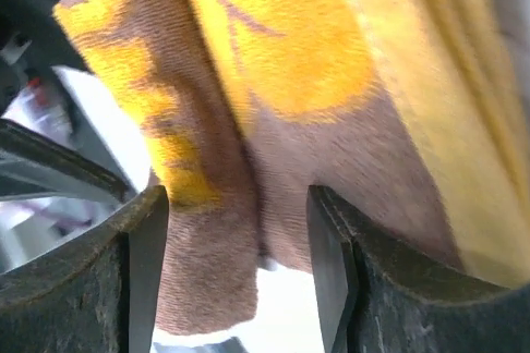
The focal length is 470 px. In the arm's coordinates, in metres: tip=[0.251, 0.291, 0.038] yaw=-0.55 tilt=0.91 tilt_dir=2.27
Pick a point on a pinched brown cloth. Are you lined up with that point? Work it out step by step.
Pinched brown cloth: pixel (281, 29)
Where the gripper would land, going straight down: (265, 179)
Gap right in the image ~ 0.011 m
Gap up in the image ~ 0.057 m
Image right, in the arm's axes = (cos(yaw), sin(yaw)) = (cos(-0.55), sin(-0.55)) = (0.853, -0.523)
Image up, in the arm's axes = (-sin(yaw), cos(yaw)) = (0.523, 0.853)
Move = gap right * image right + gap up * image up = 0.011 * (0.853, -0.523) + 0.057 * (0.523, 0.853) = (0.039, 0.043) m
New position = tip + move = (0.251, 0.291) + (0.039, 0.043) = (0.290, 0.334) m
Distance to move = sqrt(0.039**2 + 0.043**2) = 0.058 m
Lined up (within 0.02 m)? 0.058 >= 0.02, so no
